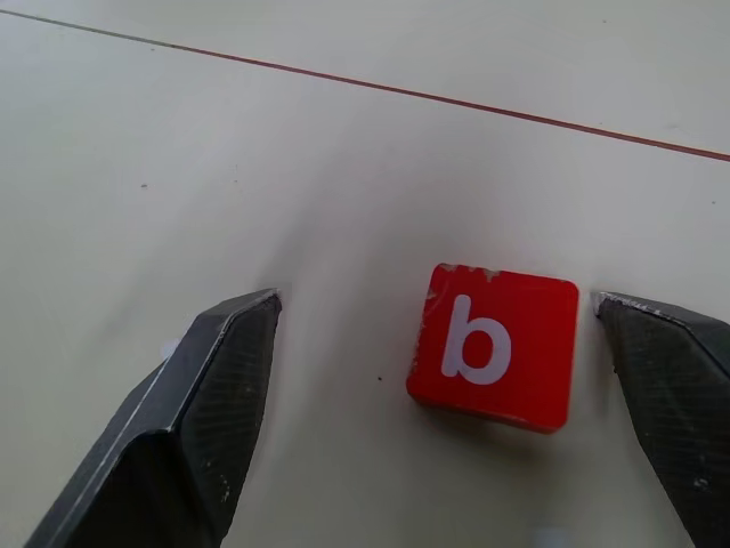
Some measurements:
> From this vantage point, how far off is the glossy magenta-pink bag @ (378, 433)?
I can't answer that: there isn't a glossy magenta-pink bag in the photo.
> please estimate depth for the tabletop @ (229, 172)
Depth: 133 mm.
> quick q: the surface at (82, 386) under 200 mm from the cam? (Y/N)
Y
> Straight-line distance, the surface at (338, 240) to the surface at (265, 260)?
approx 19 mm
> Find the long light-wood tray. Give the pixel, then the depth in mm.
The camera can't see the long light-wood tray from here.
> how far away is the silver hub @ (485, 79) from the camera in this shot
I can't spot any silver hub.
